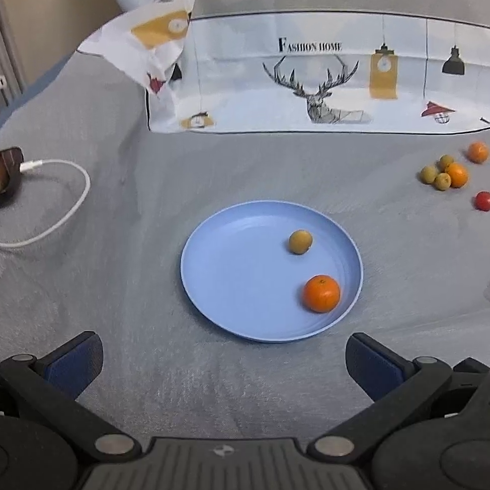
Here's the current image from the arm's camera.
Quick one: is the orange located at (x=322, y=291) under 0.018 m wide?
no
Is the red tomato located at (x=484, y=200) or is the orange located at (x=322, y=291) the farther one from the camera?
the red tomato
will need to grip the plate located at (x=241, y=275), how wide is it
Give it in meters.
0.192 m
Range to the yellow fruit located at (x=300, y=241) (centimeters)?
41.2 cm
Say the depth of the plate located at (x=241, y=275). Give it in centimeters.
40.5 cm
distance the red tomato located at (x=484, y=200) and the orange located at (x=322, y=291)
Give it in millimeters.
317 mm
